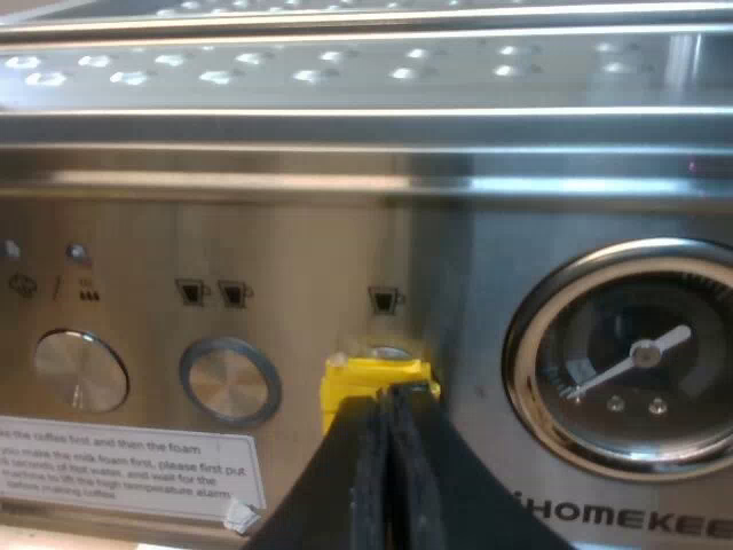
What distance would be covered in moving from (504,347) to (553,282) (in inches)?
0.57

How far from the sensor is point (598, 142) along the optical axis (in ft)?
0.302

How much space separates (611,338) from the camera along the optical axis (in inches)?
4.36

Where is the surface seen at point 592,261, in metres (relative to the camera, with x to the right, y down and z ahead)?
(0.031, -0.004, 0.102)

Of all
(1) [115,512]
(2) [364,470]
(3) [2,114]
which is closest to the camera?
(2) [364,470]

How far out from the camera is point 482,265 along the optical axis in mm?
103

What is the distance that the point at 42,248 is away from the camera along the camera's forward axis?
0.113 metres

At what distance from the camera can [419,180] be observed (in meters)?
0.097

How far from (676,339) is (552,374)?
1.9 centimetres

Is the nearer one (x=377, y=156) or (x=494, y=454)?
(x=377, y=156)

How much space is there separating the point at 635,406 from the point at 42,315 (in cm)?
10.1

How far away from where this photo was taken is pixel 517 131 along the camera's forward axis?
0.094 metres

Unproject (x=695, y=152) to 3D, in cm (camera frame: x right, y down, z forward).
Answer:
(4.1, -1.7, 9.2)

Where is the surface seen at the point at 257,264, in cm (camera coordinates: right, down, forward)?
(-1.8, -0.4, 10.7)

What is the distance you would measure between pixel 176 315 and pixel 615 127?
2.84 inches

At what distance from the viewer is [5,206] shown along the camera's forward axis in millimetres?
110

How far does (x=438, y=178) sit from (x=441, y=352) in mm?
31

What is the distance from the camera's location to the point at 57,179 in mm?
107

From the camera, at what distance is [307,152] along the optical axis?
0.323ft

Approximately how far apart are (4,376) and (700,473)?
0.411 ft

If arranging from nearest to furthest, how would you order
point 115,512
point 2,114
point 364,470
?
point 364,470
point 2,114
point 115,512

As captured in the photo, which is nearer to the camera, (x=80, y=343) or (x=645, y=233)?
(x=645, y=233)

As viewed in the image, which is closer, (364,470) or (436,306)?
(364,470)
